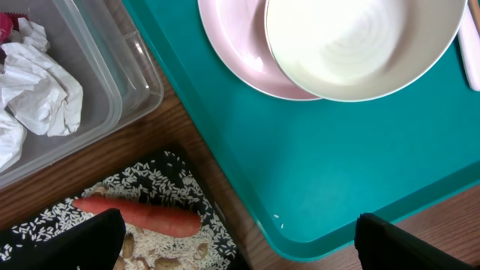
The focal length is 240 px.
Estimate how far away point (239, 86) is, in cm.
24.1
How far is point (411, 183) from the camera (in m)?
0.272
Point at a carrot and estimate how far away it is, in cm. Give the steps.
Pixel: (175, 222)
Edges: (73, 202), (199, 227)
Size in pixels = √((199 − 73)² + (227 − 202)²) = 128 px
Real size ≈ 13.1 cm
Distance = focal length × real size / size in pixels = 240 × 13.1 / 128 = 24.6 cm
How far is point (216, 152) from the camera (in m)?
0.245
